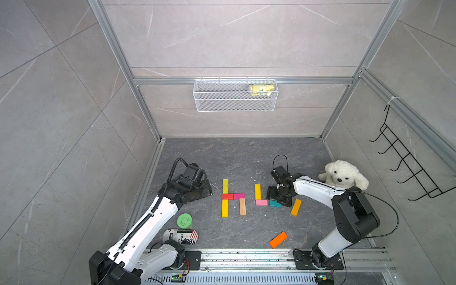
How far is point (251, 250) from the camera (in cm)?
78.6
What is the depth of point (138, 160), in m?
1.027
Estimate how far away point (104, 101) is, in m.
0.758
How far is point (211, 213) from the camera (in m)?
0.888
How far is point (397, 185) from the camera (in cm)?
72.1
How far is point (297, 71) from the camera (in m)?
0.915
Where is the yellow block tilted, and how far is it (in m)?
(257, 186), 0.974 m
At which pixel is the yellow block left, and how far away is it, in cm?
(225, 182), 99.3 cm
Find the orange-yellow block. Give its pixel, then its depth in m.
(296, 209), 0.891 m
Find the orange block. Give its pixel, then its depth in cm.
(282, 236), 81.0 cm
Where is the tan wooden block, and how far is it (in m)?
(242, 208), 0.888 m
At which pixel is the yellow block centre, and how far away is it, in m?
(225, 202), 0.907 m
